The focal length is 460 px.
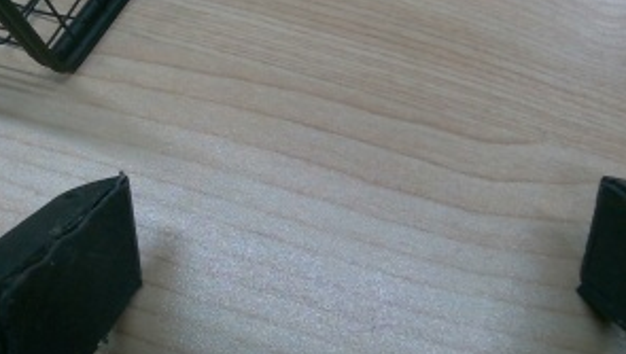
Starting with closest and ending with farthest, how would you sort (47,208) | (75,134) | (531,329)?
(47,208), (531,329), (75,134)

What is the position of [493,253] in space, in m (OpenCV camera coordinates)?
(0.039, 0.016, 0.099)

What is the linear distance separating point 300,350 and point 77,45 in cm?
9.6

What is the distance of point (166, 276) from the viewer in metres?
0.098

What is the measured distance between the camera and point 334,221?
0.337ft

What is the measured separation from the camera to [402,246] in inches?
3.94

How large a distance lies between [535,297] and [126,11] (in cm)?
12.7

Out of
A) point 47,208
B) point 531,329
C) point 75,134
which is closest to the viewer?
point 47,208

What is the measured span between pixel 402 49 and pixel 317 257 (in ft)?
0.200

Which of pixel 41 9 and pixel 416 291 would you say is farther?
pixel 41 9

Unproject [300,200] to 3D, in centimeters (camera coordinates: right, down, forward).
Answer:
(-0.3, 0.5, 10.5)

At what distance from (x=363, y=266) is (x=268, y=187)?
2.8 cm

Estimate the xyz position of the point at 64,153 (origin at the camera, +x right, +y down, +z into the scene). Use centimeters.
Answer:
(-6.0, -0.6, 11.1)

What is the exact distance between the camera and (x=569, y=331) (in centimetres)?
9.2

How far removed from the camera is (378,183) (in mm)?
106

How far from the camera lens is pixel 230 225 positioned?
10.3 centimetres

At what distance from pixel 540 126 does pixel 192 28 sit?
0.312ft

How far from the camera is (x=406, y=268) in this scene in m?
0.098

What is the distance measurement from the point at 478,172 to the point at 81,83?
0.102 metres

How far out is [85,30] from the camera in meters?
0.123

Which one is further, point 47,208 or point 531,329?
point 531,329

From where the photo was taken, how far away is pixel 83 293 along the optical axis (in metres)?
0.069

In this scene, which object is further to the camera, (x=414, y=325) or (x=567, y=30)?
(x=567, y=30)
